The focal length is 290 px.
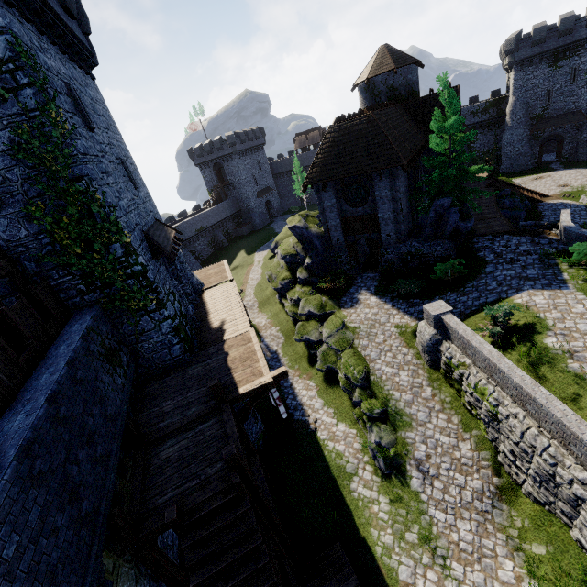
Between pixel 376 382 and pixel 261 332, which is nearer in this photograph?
pixel 376 382

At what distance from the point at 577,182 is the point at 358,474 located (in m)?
41.7

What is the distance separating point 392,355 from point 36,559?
15.0 m

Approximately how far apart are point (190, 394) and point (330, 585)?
7800 millimetres

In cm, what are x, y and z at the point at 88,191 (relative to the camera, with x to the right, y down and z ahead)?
(-707, -353, 1012)

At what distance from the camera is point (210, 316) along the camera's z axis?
56.2ft

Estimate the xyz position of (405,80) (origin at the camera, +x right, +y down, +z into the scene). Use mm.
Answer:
(9995, -18970, 26109)

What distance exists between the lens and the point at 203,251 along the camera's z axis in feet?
167

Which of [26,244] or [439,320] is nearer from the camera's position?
[26,244]

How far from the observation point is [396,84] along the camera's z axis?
26.2m

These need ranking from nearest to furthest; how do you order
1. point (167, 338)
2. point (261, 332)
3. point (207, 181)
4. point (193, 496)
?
1. point (193, 496)
2. point (167, 338)
3. point (261, 332)
4. point (207, 181)

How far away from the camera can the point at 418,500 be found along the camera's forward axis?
37.1 ft

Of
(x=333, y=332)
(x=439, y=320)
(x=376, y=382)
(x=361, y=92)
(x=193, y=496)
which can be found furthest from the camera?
(x=361, y=92)

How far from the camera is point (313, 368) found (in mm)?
19453

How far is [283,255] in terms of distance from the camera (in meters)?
25.0

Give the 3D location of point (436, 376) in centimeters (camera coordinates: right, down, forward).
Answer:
(707, 412, 1455)

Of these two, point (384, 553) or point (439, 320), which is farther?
point (439, 320)

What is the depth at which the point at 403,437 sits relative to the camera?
1303 centimetres

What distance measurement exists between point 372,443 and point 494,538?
4.88 meters

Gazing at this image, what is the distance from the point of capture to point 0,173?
931cm

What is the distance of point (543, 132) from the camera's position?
41656mm

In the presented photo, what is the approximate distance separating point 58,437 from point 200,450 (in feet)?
13.0

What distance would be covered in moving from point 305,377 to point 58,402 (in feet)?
45.9
